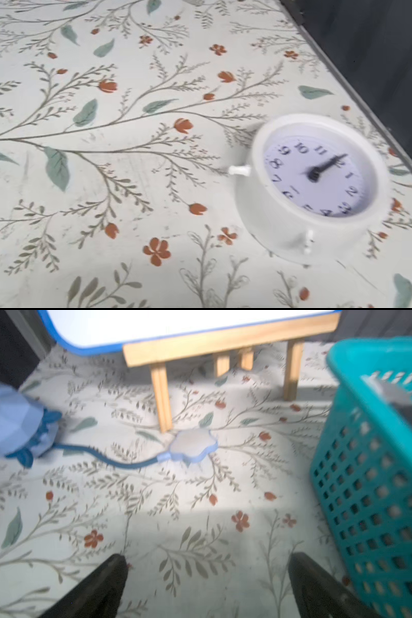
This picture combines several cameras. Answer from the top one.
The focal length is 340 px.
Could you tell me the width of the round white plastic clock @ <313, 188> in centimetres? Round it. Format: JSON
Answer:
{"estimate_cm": 8}
